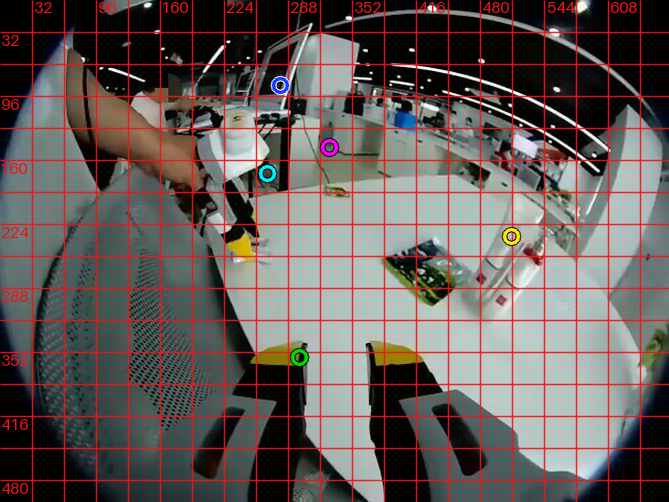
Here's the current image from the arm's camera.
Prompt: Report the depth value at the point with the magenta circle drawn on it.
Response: 149 inches

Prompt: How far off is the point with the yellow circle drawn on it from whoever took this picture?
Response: 10 inches

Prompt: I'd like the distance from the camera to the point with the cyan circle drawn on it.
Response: 79 inches

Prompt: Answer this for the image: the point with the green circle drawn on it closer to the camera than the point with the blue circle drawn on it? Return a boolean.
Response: True

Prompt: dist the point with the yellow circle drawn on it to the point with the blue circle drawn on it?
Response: 22 inches

